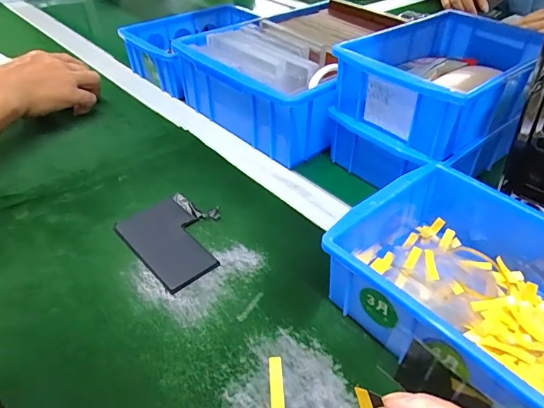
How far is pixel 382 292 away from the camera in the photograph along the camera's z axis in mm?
243

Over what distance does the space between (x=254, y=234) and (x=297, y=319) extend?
0.09 meters

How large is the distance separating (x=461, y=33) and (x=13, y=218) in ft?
1.60

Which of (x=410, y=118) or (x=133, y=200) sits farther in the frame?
(x=133, y=200)

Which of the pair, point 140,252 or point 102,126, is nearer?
point 140,252

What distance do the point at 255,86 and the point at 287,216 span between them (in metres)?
0.13

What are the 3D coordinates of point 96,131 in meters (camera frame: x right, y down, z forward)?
(-0.204, -0.084, 0.484)

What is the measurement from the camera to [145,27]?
0.60m

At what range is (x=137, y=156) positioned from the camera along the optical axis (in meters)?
0.44

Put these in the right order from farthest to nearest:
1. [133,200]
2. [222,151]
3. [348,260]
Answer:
[222,151]
[133,200]
[348,260]

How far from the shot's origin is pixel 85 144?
1.517ft

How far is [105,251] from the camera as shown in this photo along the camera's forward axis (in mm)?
340

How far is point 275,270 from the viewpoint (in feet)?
1.07

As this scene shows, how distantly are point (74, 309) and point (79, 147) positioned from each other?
0.23m

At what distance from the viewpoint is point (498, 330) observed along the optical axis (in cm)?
26.6

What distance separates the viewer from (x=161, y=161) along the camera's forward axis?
0.43 metres

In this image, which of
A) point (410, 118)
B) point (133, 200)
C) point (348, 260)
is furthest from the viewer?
point (133, 200)

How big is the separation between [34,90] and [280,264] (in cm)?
31.8

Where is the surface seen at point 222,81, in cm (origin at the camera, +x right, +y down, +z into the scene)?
(-5.2, -12.7, 42.9)

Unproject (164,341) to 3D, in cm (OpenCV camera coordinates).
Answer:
(-7.1, 9.1, 27.5)

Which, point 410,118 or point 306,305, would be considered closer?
point 306,305

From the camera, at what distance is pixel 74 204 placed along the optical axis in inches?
14.95

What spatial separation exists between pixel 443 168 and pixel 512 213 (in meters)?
0.06
